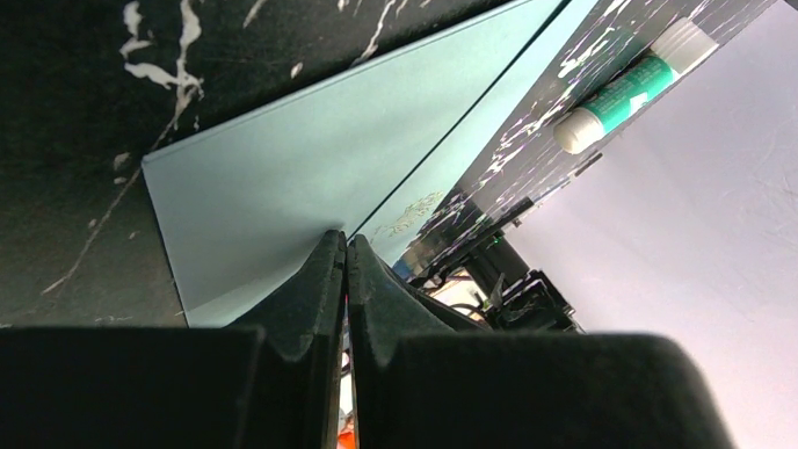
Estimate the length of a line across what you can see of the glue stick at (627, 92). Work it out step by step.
Actual size ≈ 8.1 cm
Edge pixels: (563, 146), (701, 31)
Size in pixels = √((701 − 563)² + (146 − 31)²) = 180 px
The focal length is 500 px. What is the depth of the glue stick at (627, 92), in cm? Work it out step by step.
Depth = focal length × actual size ÷ size in pixels = 500 × 8.1 ÷ 180 = 22.5 cm
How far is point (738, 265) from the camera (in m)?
0.67
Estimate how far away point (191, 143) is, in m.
0.07
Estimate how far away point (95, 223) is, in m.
0.07
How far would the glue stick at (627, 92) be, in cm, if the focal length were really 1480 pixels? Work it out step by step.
Depth = focal length × actual size ÷ size in pixels = 1480 × 8.1 ÷ 180 = 66.6 cm
